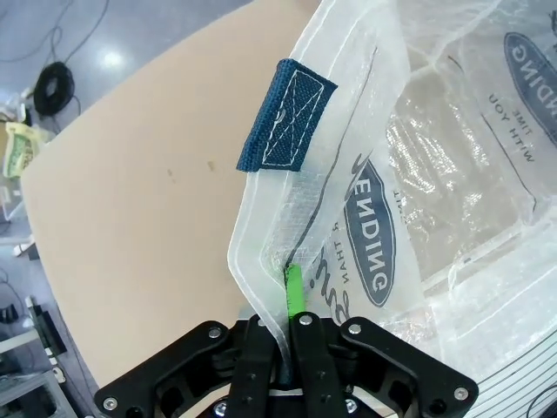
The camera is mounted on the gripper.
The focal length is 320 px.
(1) how far is it point [399, 373] to point [259, 360]
[1] 4 centimetres [2] 3 centimetres
Solution: 1
(2) If I'm looking through this camera, how far away is point [124, 125]?
[1] 89 centimetres [2] 195 centimetres [3] 41 centimetres [4] 426 centimetres
Solution: 3
(3) How much distance separates the camera from point [399, 373]?
[1] 9 centimetres [2] 5 centimetres
Solution: 1
(4) More than 19 centimetres between the camera and point [259, 360]?
[1] No [2] Yes
Solution: 1
(5) point [129, 109] further than 30 centimetres from cam
[1] Yes [2] No
Solution: 1
(6) Report the depth value at point [146, 155].
[1] 40 centimetres [2] 20 centimetres
Solution: 1
